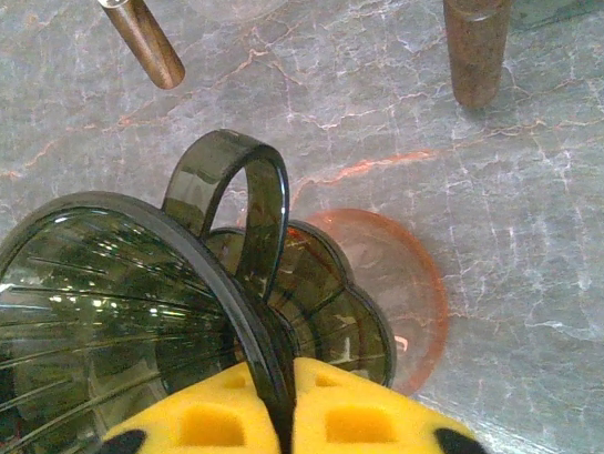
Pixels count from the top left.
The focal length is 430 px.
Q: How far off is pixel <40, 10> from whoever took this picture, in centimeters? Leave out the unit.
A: 39.4
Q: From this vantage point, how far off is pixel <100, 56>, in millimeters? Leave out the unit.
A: 351
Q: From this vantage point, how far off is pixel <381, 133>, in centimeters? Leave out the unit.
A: 23.7
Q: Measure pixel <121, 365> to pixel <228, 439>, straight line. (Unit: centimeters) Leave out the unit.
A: 8.5
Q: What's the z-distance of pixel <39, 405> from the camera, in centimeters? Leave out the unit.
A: 12.5
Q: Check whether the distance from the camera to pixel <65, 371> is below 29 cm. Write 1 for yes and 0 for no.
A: 1
